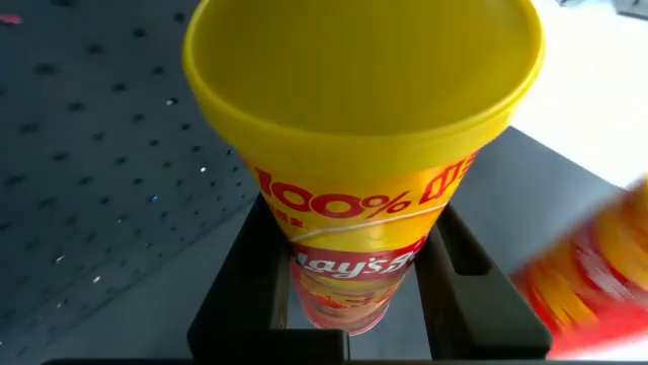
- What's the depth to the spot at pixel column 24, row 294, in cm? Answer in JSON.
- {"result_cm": 24.7}
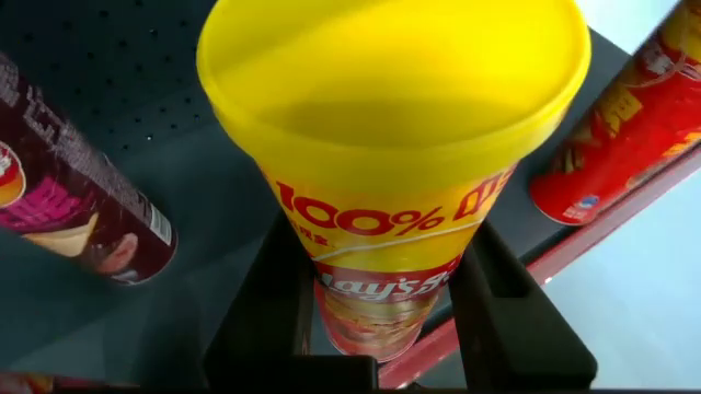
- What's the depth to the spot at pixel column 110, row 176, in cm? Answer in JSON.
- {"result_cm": 23.3}
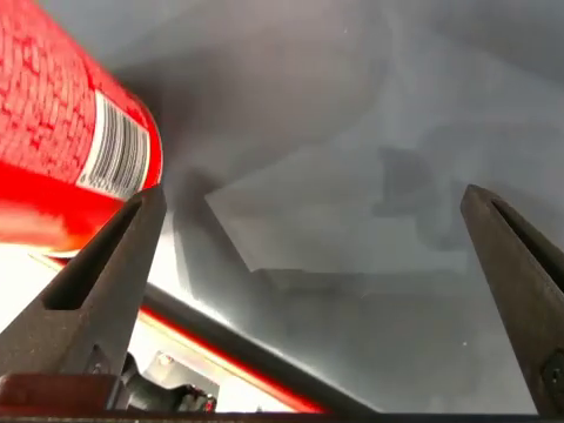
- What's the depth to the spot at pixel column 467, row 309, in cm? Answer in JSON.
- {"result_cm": 14.1}
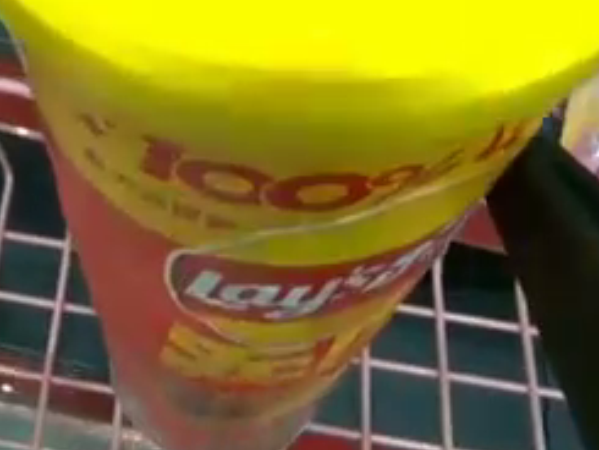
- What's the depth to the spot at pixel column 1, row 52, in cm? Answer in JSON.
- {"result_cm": 36.0}
